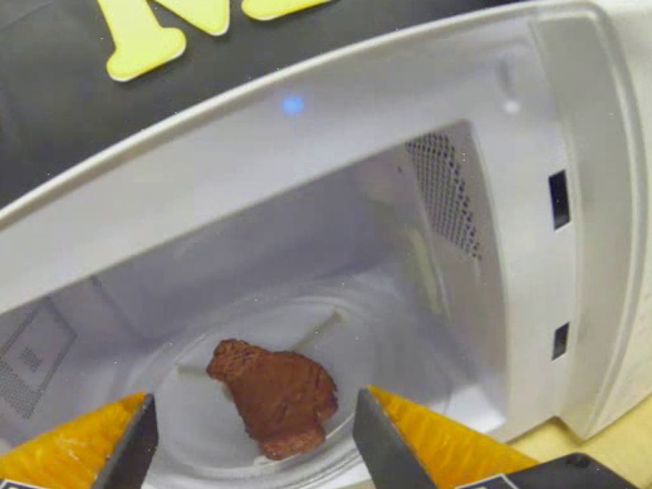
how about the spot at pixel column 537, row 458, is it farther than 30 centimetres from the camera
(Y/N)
N.
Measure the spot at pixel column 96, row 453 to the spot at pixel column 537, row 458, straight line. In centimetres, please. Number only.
24.8
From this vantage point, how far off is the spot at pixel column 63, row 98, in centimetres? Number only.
43.0
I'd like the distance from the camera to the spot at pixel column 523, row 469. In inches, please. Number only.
3.2
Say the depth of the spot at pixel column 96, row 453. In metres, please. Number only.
0.088
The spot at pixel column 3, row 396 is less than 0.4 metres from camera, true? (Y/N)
Y.
